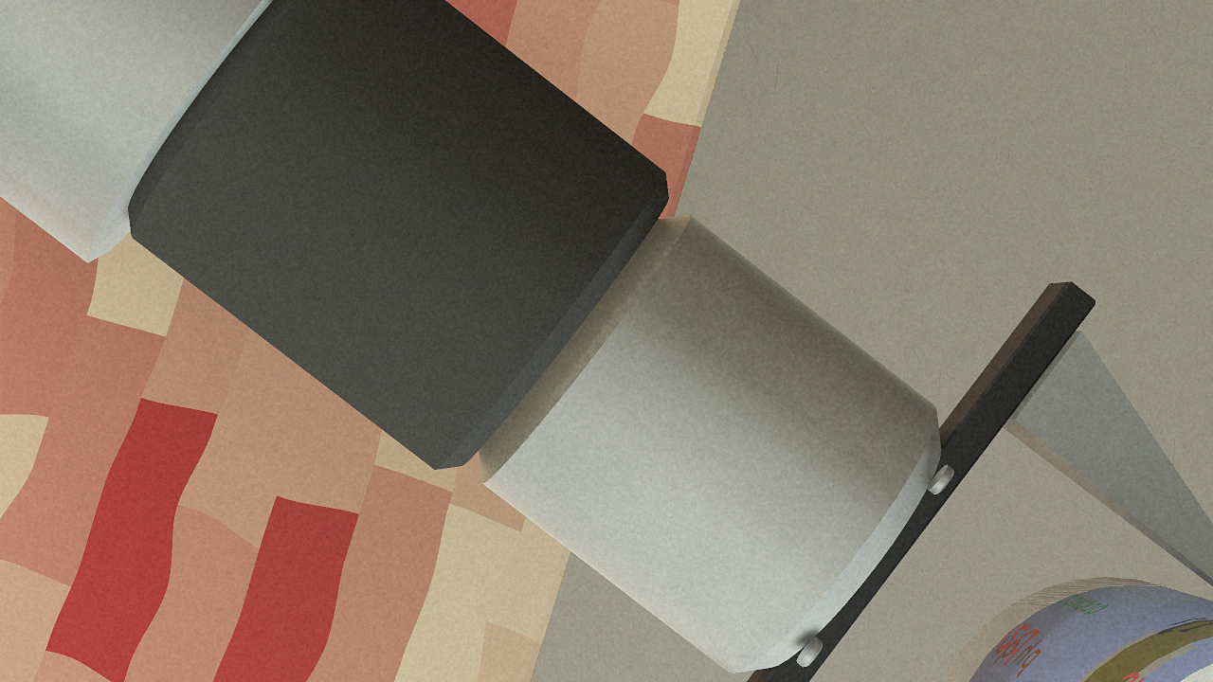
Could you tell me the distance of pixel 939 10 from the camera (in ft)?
5.705

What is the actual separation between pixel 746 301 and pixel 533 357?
0.120ft

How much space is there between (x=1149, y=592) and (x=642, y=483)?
0.094 meters

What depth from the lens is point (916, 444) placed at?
1.411ft

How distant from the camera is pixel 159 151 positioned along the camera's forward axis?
16.48 inches

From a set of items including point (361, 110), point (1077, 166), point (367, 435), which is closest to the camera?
point (361, 110)

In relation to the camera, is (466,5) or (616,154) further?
(466,5)

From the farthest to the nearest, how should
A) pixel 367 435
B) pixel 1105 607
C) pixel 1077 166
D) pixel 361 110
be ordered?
pixel 1077 166
pixel 367 435
pixel 1105 607
pixel 361 110

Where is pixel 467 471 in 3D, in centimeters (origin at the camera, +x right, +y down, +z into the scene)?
(-4.0, 3.7, 78.6)

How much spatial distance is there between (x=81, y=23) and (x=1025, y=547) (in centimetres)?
136.6

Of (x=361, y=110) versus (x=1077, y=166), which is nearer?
(x=361, y=110)

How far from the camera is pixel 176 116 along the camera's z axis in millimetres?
410

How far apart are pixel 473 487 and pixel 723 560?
367 mm

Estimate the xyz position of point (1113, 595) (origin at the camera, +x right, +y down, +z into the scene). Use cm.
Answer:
(8.4, 4.2, 45.8)

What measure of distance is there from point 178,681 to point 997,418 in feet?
1.291

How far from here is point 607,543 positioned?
16.96 inches

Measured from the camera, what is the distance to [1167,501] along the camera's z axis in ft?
1.468

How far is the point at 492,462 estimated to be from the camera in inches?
17.09

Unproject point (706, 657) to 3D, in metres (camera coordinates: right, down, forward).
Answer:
(0.062, 0.197, 1.708)

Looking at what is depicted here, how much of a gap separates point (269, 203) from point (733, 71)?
133.6 cm

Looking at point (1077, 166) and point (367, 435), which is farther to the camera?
point (1077, 166)

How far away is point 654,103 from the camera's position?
0.795 m

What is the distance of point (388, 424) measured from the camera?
1.426 feet
